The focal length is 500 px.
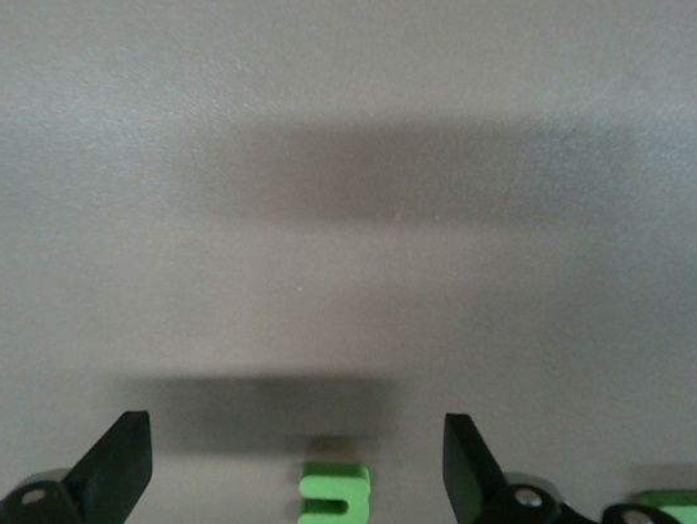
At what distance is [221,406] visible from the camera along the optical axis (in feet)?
0.554

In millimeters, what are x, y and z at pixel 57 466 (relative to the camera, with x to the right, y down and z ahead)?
(-102, 72, 171)

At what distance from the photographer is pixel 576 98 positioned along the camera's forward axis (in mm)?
153

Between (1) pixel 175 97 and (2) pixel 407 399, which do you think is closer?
(1) pixel 175 97

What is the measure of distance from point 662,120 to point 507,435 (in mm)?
114

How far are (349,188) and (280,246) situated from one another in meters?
0.028

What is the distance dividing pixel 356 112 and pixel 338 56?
1.7 cm

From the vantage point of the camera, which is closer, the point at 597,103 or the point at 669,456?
the point at 597,103

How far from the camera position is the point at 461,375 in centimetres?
17.0

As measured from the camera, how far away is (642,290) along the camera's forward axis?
16.7 centimetres

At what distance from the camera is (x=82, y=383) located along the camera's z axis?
0.541 ft

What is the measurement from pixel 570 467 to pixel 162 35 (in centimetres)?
19.6

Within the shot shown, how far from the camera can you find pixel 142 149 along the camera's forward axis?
0.492 ft

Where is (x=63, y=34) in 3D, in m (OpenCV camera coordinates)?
(-0.084, -0.067, 0.142)

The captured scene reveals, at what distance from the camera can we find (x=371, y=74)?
148 mm

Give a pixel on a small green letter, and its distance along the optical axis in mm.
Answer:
(333,500), 178 mm

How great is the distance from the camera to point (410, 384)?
170 millimetres
